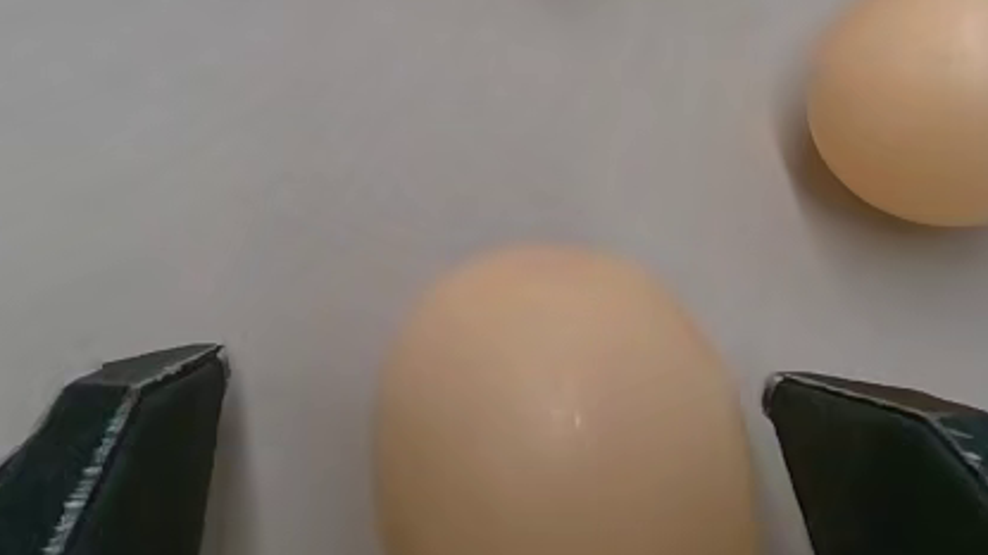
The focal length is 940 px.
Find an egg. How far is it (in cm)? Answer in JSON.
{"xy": [565, 463], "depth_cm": 8.3}
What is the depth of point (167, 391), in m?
0.080
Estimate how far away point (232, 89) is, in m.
0.122
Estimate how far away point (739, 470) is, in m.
0.092
